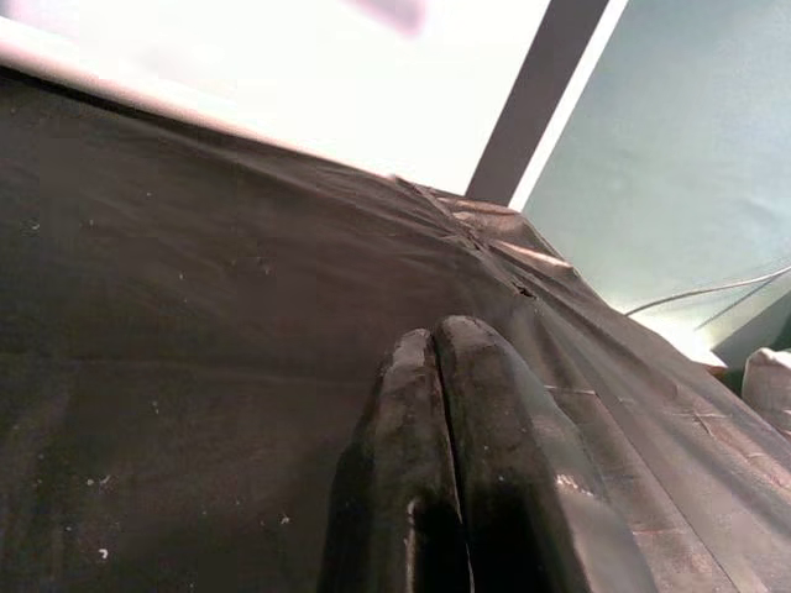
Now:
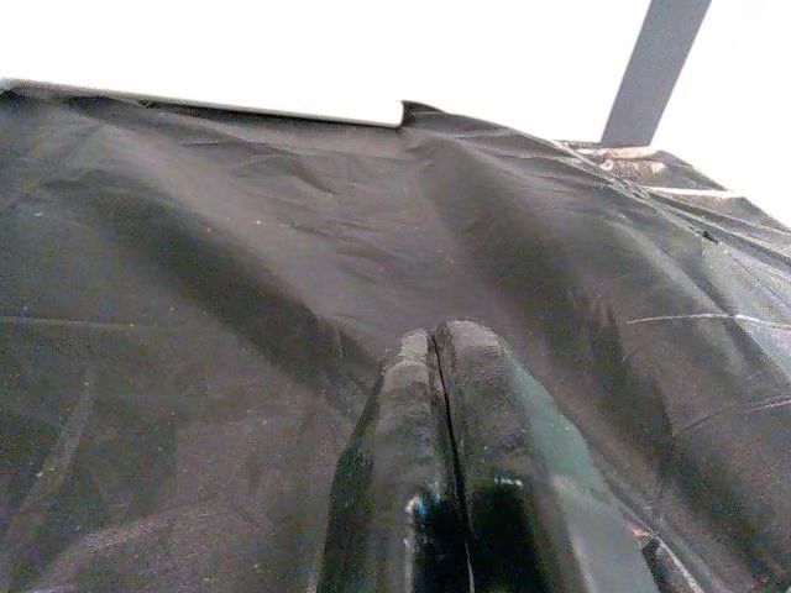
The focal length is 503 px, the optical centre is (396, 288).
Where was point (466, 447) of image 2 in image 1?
on the gripper
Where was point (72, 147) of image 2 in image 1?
out of view
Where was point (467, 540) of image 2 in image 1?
on the gripper
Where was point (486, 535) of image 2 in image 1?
on the gripper
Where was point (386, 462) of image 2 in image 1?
on the gripper
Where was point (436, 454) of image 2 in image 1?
on the gripper
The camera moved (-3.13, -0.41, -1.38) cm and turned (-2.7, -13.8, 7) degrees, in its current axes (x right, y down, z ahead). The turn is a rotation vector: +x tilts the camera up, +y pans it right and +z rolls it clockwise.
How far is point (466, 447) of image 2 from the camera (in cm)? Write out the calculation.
Same point in image 1: it moves with the camera, so can't triangulate
Depth ≈ 6.2 cm
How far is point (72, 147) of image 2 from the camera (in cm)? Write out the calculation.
Same point in image 1: out of view, so can't triangulate
Depth ≈ 33.7 cm
